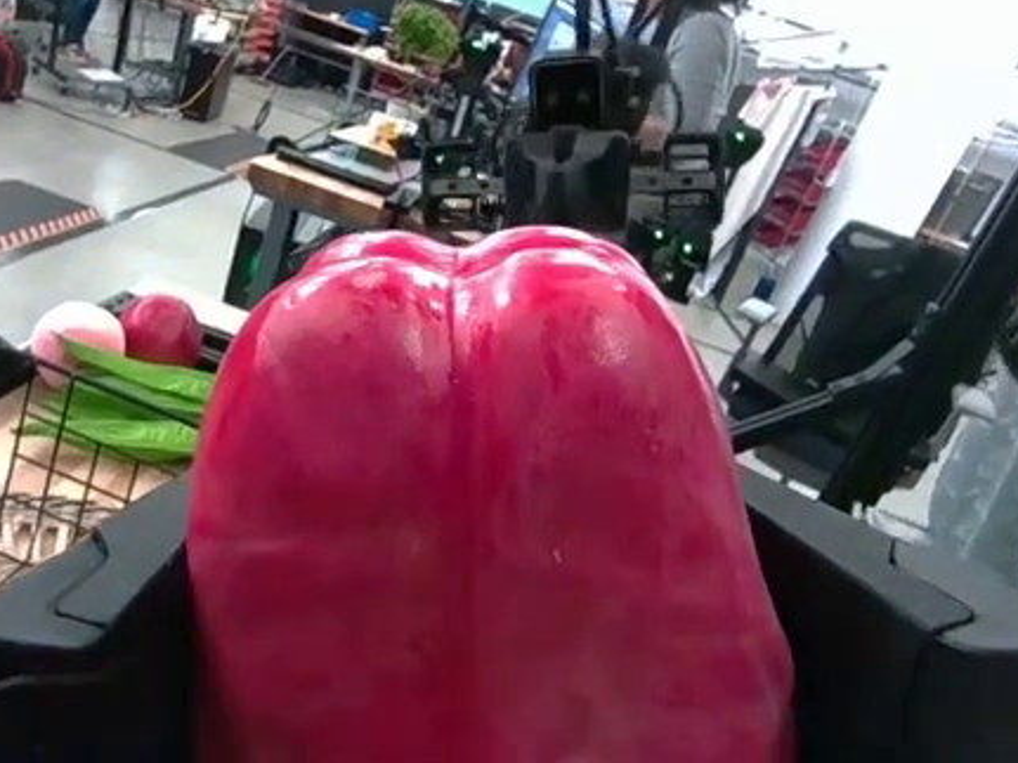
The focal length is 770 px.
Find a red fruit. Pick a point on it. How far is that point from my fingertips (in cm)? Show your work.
Where the fingertips would meet: at (479, 477), depth: about 11.0 cm
Red fruit: at (480, 587), depth: about 7.1 cm
Forward = object depth - fingertip depth = 7.1 - 11.0 = -3.9 cm
Right of the fingertips: about -0.3 cm
Down from the fingertips: about 0.4 cm
Total distance = sqrt(forward^2 + right^2 + down^2) = sqrt((-3.9)^2 + (-0.3)^2 + 0.4^2) = 3.9 cm
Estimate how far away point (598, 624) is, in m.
0.070
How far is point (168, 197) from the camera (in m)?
4.113
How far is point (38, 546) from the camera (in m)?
0.491
